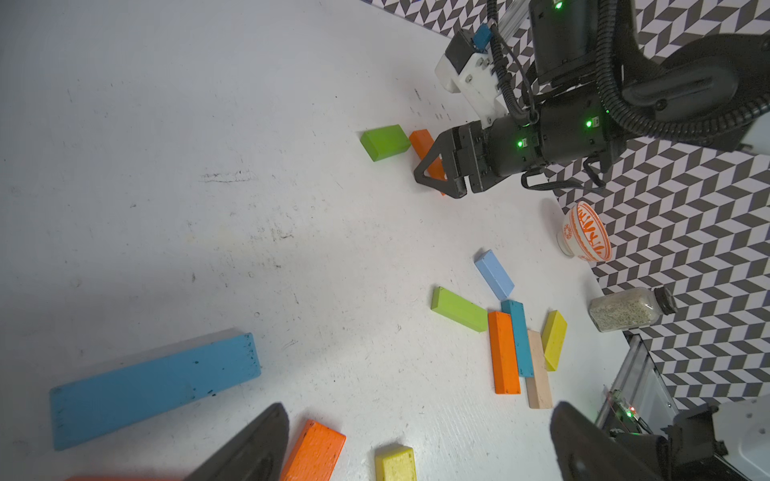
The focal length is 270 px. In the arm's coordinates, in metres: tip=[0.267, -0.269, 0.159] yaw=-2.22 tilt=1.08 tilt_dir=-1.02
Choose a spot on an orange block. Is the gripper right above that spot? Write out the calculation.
Orange block: at (312, 452)
Where the gripper would land: (303, 410)
Gap right in the picture ≈ 0.008 m
Gap up in the picture ≈ -0.023 m
Picture right, in the arm's axes = (cos(yaw), sin(yaw)) = (cos(-2.22), sin(-2.22)) = (-0.605, -0.797)
Picture up, in the arm's axes = (-sin(yaw), cos(yaw)) = (0.797, -0.605)
Move = gap right × picture right + gap up × picture up = 0.008 × (-0.605, -0.797) + (-0.023) × (0.797, -0.605) = (-0.023, 0.008) m
Goal = tip + move = (0.267, -0.269) + (-0.023, 0.008) = (0.244, -0.261) m
Length of the move = √((-0.023)² + 0.008²) = 0.024 m
Lined up (within 0.02 m)? 0.024 ≥ 0.02, so no
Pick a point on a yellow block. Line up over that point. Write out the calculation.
Yellow block: at (396, 462)
Where the gripper would land: (303, 410)
Gap right in the picture ≈ 0.073 m
Gap up in the picture ≈ -0.034 m
Picture right, in the arm's axes = (cos(yaw), sin(yaw)) = (cos(-2.22), sin(-2.22)) = (-0.605, -0.797)
Picture up, in the arm's axes = (-sin(yaw), cos(yaw)) = (0.797, -0.605)
Move = gap right × picture right + gap up × picture up = 0.073 × (-0.605, -0.797) + (-0.034) × (0.797, -0.605) = (-0.071, -0.038) m
Goal = tip + move = (0.267, -0.269) + (-0.071, -0.038) = (0.196, -0.307) m
Length of the move = √((-0.071)² + (-0.038)²) = 0.081 m
Lined up to begin with (within 0.02 m)? 0.081 ≥ 0.02, so no
